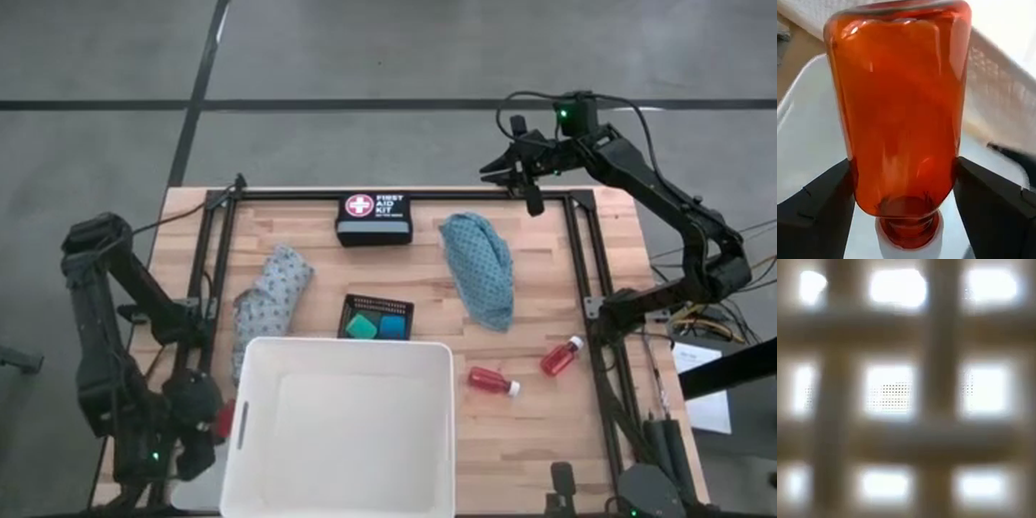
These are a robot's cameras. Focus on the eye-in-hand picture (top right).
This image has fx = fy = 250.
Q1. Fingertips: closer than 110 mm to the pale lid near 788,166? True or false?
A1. False

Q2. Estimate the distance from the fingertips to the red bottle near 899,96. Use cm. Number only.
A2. 4

